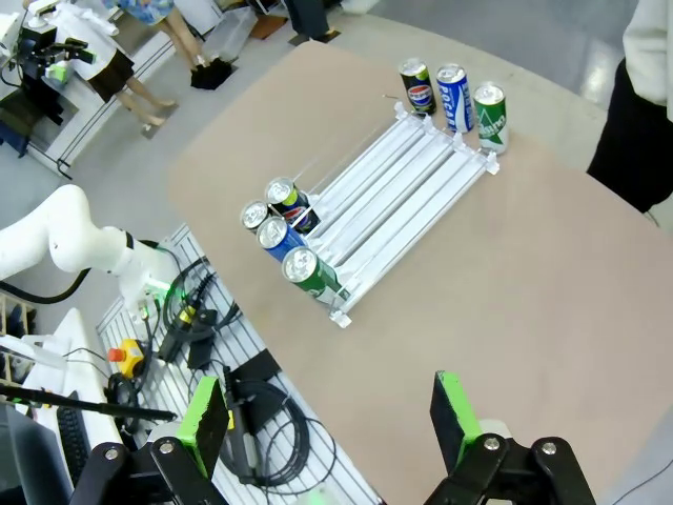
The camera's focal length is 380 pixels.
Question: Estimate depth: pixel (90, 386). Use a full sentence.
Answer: Relative to the camera, pixel (90, 386) sits at a depth of 0.899 metres.

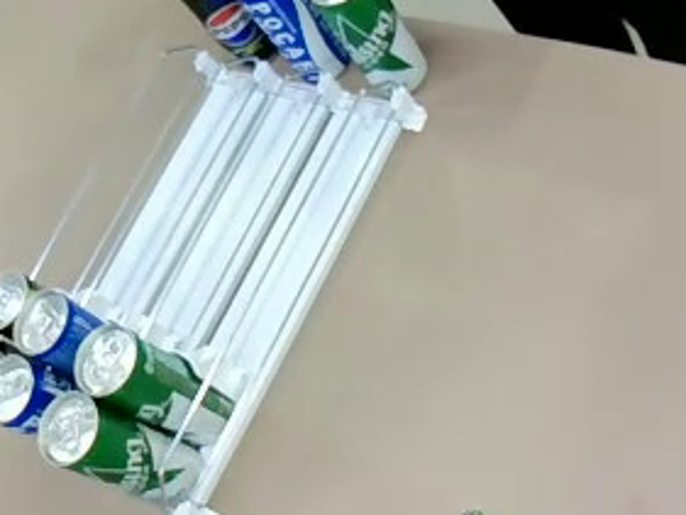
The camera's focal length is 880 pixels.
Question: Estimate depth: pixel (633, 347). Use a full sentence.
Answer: Relative to the camera, pixel (633, 347) sits at a depth of 0.573 metres.

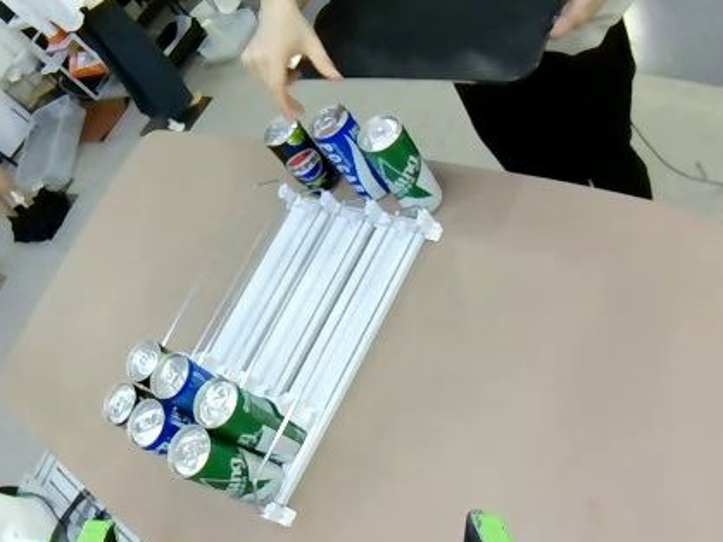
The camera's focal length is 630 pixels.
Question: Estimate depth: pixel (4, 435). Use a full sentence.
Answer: Relative to the camera, pixel (4, 435) sits at a depth of 2.297 metres.

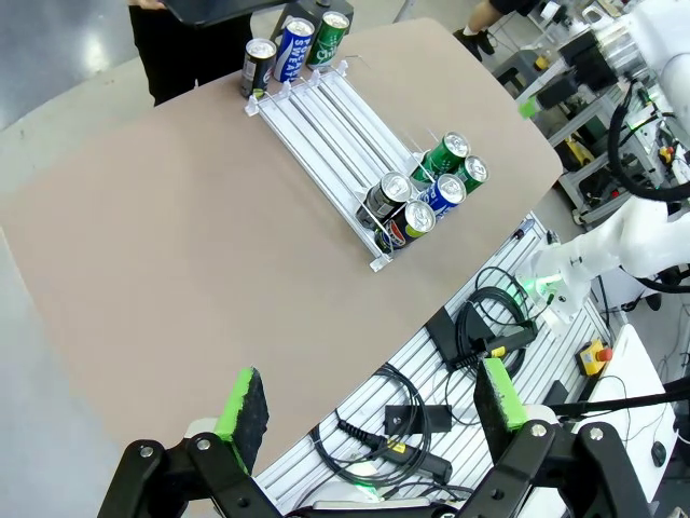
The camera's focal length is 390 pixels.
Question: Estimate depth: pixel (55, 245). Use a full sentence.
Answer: Relative to the camera, pixel (55, 245) sits at a depth of 0.490 metres.

